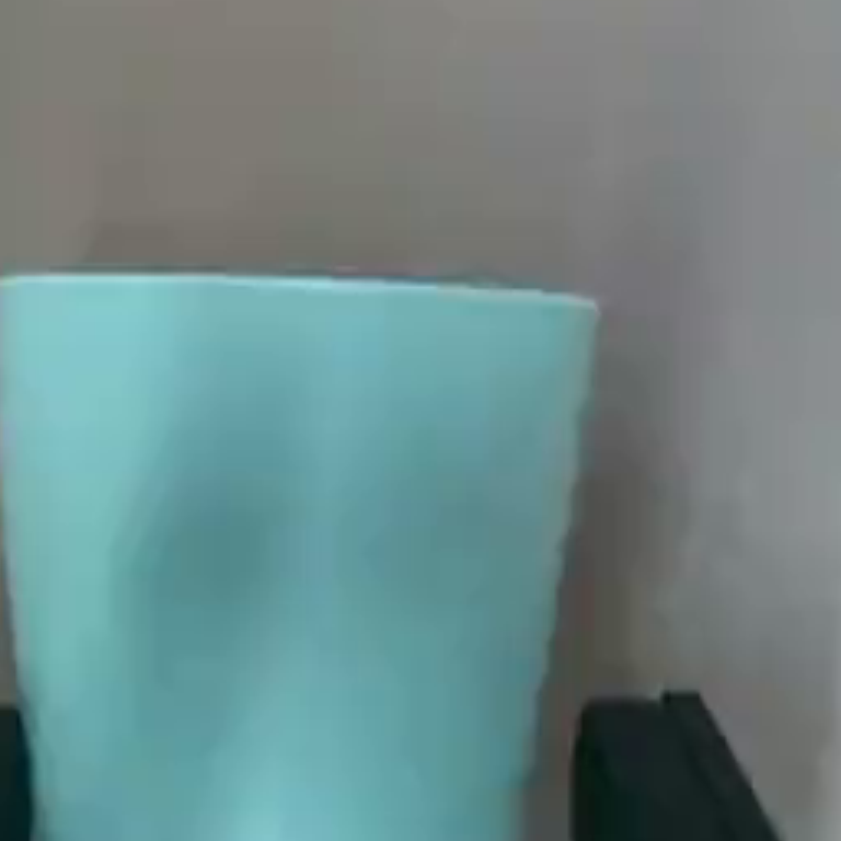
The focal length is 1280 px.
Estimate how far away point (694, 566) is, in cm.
18.2
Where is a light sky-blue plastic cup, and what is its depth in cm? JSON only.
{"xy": [287, 487], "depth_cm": 12.5}
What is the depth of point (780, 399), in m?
0.184
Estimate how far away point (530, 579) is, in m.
0.141
